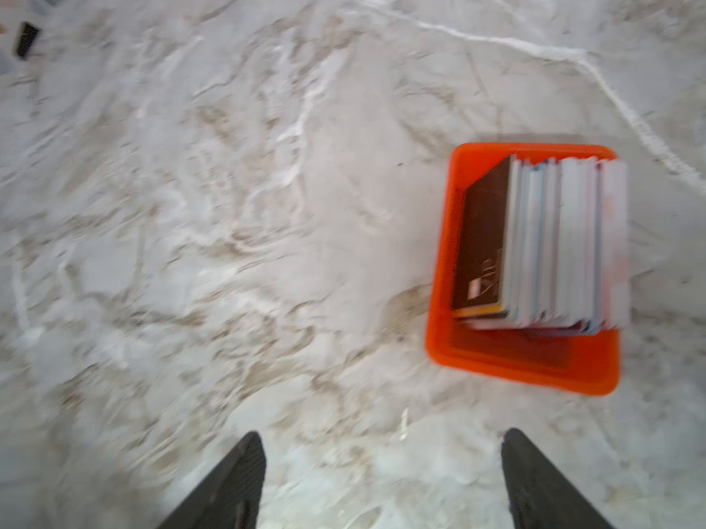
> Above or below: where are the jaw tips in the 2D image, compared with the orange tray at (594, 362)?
below
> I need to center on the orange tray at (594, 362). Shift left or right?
right
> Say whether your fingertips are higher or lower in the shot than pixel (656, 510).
higher
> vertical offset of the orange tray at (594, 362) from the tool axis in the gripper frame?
down: 2.9cm
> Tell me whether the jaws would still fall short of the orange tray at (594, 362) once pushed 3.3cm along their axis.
yes
